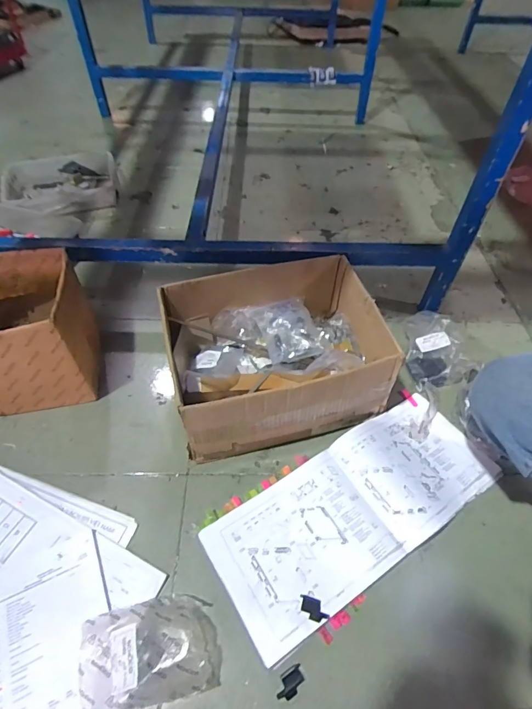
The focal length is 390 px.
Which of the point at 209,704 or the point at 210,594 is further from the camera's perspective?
the point at 210,594

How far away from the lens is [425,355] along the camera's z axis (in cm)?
87.9

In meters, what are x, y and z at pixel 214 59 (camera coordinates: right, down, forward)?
(-0.265, -1.508, 2.015)

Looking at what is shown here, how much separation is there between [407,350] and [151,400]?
566mm

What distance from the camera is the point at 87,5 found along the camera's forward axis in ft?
6.28

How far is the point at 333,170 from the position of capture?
53.80 inches

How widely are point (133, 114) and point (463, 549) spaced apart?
1.68 metres

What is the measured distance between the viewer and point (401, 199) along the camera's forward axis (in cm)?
128.5

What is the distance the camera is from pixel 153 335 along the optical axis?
0.90 m

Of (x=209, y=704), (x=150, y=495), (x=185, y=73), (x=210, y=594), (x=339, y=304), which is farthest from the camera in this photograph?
(x=185, y=73)

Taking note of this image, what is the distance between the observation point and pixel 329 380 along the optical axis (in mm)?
645

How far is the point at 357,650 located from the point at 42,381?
0.66 m

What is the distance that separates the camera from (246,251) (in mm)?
838

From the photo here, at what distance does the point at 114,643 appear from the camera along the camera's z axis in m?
0.50

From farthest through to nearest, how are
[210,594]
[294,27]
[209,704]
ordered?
1. [294,27]
2. [210,594]
3. [209,704]

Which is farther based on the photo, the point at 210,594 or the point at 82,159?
the point at 82,159

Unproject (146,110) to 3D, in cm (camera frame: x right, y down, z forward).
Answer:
(-45.4, -92.4, 149.3)

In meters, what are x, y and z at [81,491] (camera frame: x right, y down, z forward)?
(-0.317, 0.236, 0.678)

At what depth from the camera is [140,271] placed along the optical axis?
1.00 meters

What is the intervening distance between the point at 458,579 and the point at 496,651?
3.67 inches

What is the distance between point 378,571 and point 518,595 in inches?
8.48

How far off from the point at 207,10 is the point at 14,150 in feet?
4.24

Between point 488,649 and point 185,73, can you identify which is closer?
point 488,649
